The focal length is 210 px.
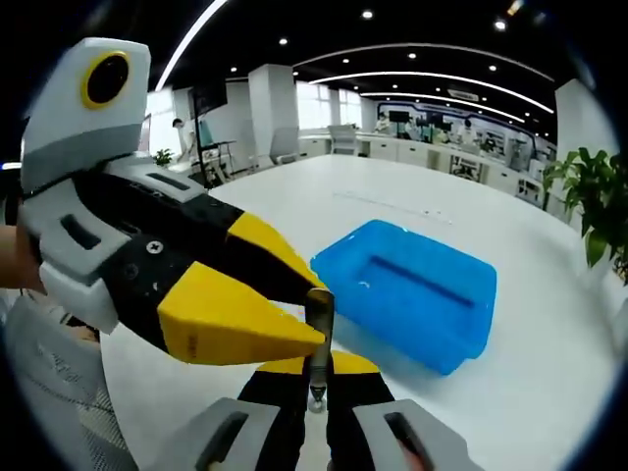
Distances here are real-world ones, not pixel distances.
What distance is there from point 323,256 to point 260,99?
3907mm

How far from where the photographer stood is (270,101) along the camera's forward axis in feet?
9.278

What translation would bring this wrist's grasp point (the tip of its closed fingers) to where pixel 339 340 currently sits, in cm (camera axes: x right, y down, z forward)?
(1.6, 2.2, 5.0)

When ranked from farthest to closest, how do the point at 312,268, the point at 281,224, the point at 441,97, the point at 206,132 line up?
the point at 441,97, the point at 206,132, the point at 281,224, the point at 312,268

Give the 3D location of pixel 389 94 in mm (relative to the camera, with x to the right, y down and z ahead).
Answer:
(2046, -4384, 4396)

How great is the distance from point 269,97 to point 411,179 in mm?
3391

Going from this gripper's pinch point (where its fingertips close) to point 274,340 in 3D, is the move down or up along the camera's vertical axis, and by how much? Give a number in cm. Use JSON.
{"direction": "up", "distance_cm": 3.7}

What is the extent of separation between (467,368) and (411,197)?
0.427m

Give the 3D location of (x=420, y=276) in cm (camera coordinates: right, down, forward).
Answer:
(12.5, 3.3, 22.8)

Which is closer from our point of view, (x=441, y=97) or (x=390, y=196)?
(x=390, y=196)

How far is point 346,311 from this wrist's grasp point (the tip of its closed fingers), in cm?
6.8

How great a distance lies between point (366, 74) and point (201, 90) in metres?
3.885

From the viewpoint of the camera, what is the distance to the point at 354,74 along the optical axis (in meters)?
3.352

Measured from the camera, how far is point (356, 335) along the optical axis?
179 millimetres

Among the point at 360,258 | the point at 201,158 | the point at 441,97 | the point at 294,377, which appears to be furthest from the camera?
the point at 441,97

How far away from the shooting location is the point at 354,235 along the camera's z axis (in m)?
0.231

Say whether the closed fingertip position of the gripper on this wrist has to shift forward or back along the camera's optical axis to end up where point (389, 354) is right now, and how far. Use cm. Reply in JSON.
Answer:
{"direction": "forward", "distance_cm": 3.3}

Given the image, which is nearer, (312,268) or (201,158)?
(312,268)

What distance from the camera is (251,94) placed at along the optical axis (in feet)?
9.486

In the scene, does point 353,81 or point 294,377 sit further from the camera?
point 353,81

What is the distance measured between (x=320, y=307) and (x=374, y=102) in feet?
21.934

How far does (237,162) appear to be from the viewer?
388.2 centimetres

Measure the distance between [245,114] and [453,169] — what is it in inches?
180.19

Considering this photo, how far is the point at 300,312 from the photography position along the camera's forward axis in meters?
0.206

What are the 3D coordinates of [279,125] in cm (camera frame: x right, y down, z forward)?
(-68.0, -224.9, 322.3)

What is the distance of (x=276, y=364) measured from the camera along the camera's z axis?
0.083 meters

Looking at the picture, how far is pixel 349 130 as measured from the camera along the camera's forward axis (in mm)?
2363
